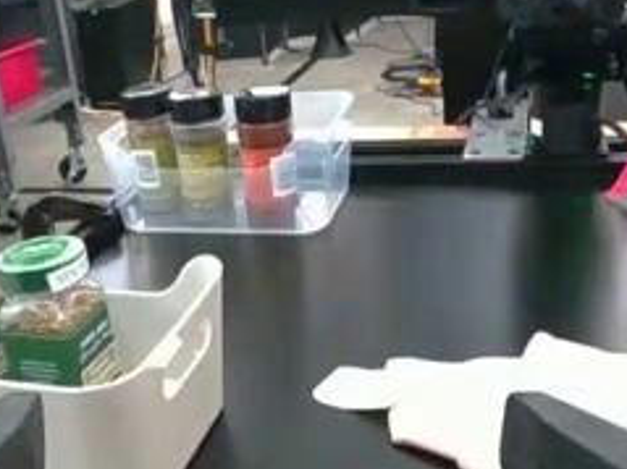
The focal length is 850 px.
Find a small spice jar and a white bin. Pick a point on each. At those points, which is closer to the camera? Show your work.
Small spice jar: pixel (263, 103), depth: about 65.4 cm
White bin: pixel (129, 425), depth: about 36.1 cm
Depths: 36.1 < 65.4
Closer to the camera: white bin
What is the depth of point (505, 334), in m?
0.50
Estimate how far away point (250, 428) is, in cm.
44.7
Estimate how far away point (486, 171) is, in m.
0.73
